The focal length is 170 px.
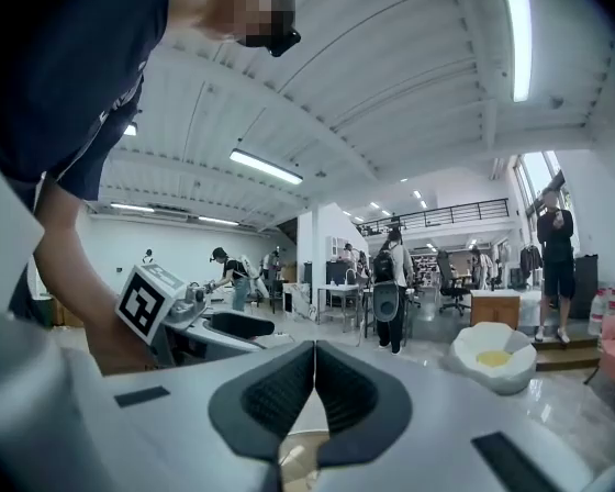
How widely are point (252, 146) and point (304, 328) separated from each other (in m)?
3.349

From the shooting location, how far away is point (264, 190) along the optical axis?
141.05 inches

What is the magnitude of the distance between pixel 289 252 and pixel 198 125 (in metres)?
4.610

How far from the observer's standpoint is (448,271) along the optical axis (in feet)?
8.235

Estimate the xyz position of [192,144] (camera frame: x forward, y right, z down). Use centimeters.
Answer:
(210.2, -178.9, -160.2)

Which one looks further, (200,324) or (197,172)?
(197,172)

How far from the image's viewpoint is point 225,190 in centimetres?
369.2

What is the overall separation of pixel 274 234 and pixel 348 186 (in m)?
3.436

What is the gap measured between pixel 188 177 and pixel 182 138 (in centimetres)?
120.3

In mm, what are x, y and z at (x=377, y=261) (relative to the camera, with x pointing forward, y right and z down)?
(2022, 898, 200)

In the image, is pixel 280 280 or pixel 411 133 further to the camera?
pixel 280 280

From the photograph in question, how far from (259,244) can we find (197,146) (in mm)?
3885

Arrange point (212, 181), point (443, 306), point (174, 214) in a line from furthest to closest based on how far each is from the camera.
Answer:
point (174, 214) > point (212, 181) > point (443, 306)

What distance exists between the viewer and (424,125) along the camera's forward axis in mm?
1696

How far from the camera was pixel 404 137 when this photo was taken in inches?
78.59

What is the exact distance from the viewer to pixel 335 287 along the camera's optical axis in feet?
10.331

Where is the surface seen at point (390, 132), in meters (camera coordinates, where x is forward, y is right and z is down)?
(1.948, 1.148, -1.623)

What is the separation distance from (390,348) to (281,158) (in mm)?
3424

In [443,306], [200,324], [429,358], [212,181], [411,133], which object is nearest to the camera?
[200,324]

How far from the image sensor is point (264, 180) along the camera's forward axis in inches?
133.89

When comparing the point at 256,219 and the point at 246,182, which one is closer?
the point at 246,182

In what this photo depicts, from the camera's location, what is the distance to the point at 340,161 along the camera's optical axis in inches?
108.29

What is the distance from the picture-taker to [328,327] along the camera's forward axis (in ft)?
9.980
